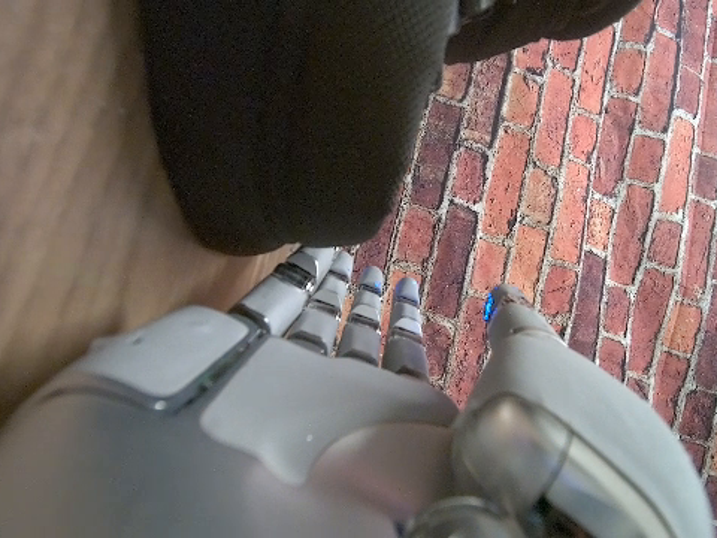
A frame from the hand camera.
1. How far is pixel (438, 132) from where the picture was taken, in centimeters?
around 60.0 cm
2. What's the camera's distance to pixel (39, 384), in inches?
around 3.0 in
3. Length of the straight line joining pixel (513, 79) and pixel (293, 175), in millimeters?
around 682 mm
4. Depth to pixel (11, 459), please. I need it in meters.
around 0.051 m
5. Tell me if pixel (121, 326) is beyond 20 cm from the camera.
no
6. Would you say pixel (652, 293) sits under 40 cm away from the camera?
no
